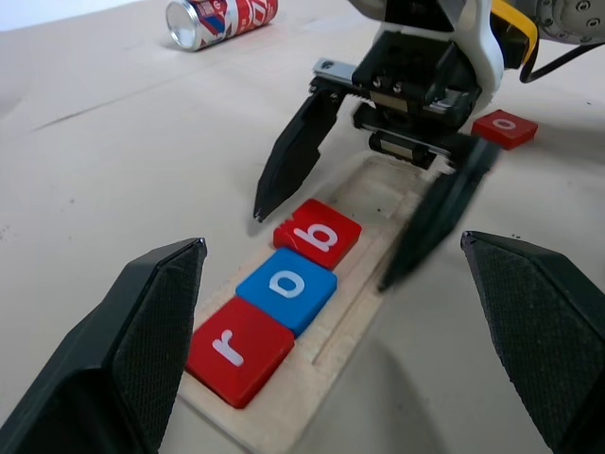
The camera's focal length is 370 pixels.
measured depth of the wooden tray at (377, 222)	7.4 in
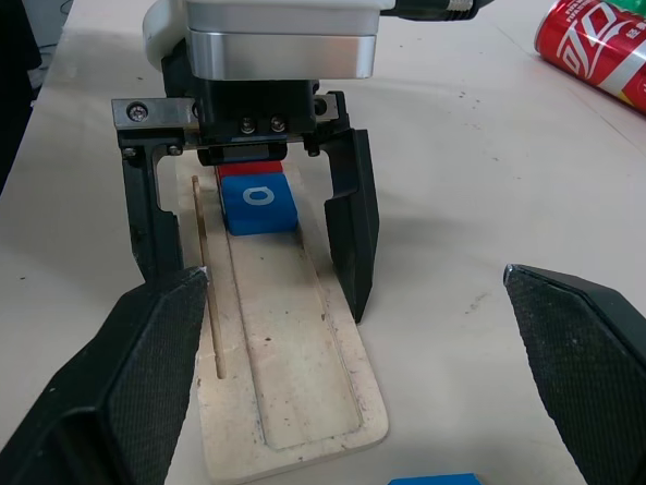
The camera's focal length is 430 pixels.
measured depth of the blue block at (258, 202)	7.5 in
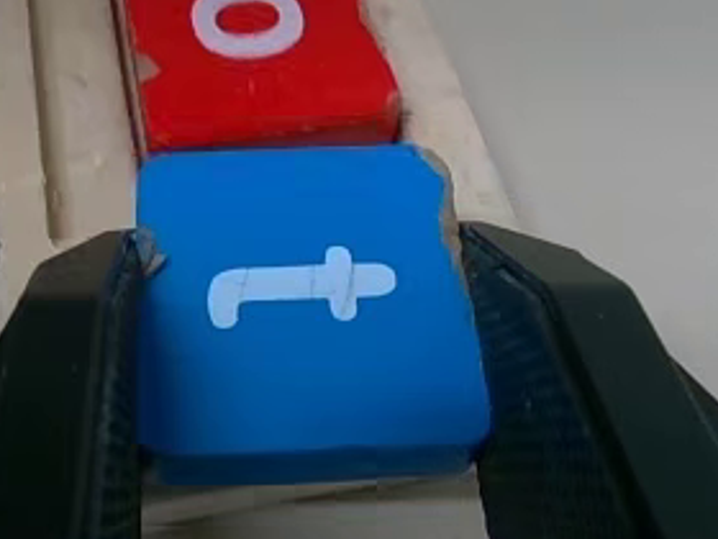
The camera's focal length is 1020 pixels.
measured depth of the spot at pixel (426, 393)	3.5 in
